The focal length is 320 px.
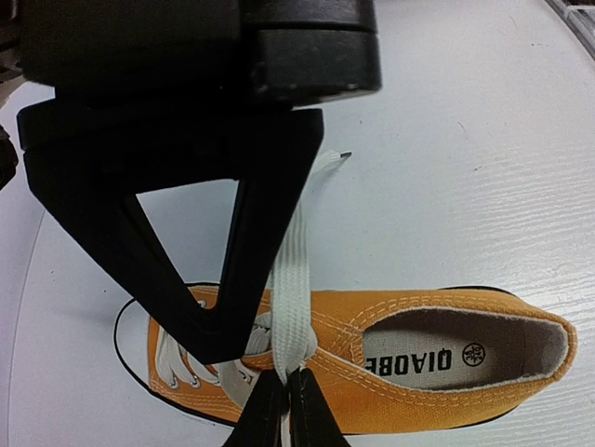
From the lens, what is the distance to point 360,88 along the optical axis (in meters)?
0.042

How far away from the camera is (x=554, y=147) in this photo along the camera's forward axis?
0.507 feet

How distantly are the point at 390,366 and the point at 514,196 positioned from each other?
0.123 meters

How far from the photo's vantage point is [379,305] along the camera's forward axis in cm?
10.9

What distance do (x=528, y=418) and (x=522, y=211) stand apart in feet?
0.381

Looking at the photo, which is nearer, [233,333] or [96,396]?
[233,333]

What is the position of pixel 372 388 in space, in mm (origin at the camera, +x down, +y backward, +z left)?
(67, -110, -33)

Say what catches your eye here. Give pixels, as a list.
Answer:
- flat white lace (294, 261)

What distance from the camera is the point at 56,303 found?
296 mm

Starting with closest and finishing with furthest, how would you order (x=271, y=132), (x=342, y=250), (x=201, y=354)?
(x=271, y=132) < (x=201, y=354) < (x=342, y=250)

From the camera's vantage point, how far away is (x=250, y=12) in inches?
1.38

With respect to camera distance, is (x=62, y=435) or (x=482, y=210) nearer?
(x=482, y=210)

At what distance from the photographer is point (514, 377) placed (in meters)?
0.105

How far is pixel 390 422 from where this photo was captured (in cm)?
10.4

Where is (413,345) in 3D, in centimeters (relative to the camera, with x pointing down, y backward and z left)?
(6.0, -13.5, -5.9)

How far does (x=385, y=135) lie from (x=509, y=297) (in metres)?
0.147

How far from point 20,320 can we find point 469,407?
0.519 meters

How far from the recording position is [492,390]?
3.21 inches
